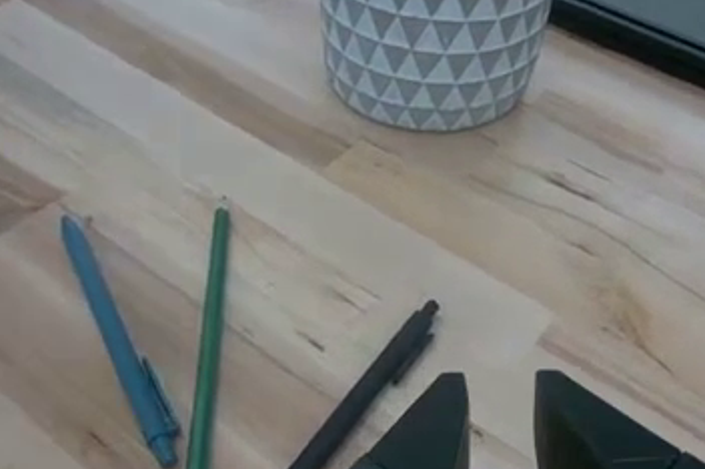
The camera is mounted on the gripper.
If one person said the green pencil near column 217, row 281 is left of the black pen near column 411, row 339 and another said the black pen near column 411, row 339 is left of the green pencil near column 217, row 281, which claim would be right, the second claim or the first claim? The first claim
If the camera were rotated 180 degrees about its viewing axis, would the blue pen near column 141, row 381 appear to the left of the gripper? No
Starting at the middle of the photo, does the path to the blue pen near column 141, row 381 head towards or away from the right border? Away from
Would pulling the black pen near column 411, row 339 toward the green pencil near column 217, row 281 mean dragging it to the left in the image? Yes
